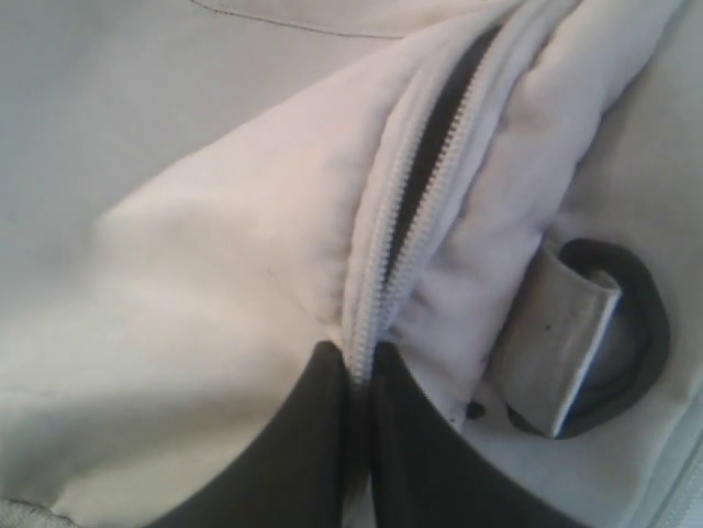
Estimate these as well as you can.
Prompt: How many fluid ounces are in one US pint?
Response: There are 16 US fluid ounces in one US pint.

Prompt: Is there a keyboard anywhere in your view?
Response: No, there is no keyboard in view.

Prompt: Say the depth of the zipper at x=359, y=345.
Response: About 10.8 cm.

Prompt: what is distance of point x=390, y=438 to the camera
Response: Around 7.9 cm.

Prompt: What is the Euclidean distance between point x=297, y=506 and the zipper at x=359, y=345?
Response: It comes to 4.7 cm.

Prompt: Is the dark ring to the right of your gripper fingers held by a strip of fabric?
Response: Yes, a pale fabric loop passes around the dark ring.

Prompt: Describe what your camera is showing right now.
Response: You are looking closely at pale, whitish-grey fabric with folds and stitched seams. A zipper runs down from the top, partly open over a dark gap, and your dark gripper fingers meet at its lower end. To the right, a dark ring is held by a fabric loop.

Prompt: For this image, is point x=348, y=365 less than 6 cm away from the camera? Return a boolean.
Response: false

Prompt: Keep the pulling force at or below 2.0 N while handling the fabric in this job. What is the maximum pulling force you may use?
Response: 2.0 N

